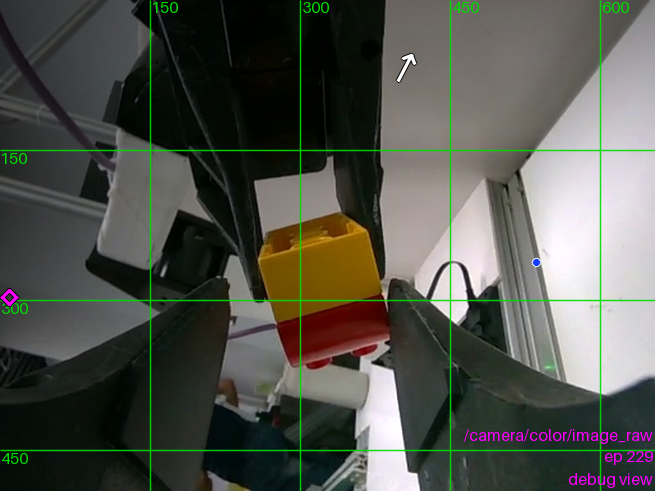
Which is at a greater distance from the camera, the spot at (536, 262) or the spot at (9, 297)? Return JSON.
{"result": "spot at (9, 297)"}
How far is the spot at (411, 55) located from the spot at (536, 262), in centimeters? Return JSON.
{"result_cm": 30.1}
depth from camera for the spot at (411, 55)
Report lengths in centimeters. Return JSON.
{"result_cm": 63.4}
